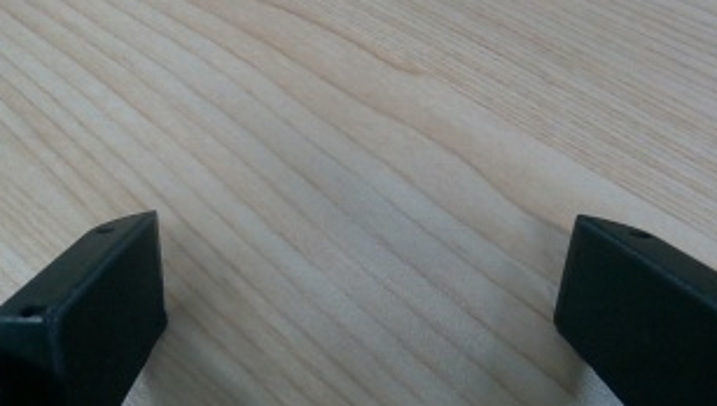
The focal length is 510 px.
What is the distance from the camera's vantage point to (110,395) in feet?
0.215

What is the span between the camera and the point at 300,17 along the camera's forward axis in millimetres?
144

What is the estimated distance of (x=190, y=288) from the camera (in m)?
0.102

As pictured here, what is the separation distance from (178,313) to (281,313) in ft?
0.068

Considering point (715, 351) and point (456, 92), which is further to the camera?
point (456, 92)

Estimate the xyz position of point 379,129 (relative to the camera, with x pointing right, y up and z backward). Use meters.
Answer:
(0.005, 0.018, -0.127)

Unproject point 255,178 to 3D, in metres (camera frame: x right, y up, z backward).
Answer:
(-0.024, 0.006, -0.116)

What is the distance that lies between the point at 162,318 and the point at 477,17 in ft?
0.385

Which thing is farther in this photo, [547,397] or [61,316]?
[547,397]

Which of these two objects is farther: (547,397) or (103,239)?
(547,397)

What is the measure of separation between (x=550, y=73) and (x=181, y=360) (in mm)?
116

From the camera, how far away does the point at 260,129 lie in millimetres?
123

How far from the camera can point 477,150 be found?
0.413ft

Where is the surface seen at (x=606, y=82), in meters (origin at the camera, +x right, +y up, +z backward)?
(0.064, 0.031, -0.140)

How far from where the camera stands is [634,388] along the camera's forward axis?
0.080 metres

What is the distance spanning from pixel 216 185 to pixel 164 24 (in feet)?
0.185

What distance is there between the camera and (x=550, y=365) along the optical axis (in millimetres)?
102

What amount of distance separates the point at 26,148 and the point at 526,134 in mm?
121

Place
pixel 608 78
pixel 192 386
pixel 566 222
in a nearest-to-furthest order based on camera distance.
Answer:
pixel 192 386 → pixel 566 222 → pixel 608 78

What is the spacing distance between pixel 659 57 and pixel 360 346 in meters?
0.116

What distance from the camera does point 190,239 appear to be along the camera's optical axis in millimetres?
107

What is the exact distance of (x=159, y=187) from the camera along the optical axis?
0.113 meters

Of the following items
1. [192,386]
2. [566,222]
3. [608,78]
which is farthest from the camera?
[608,78]
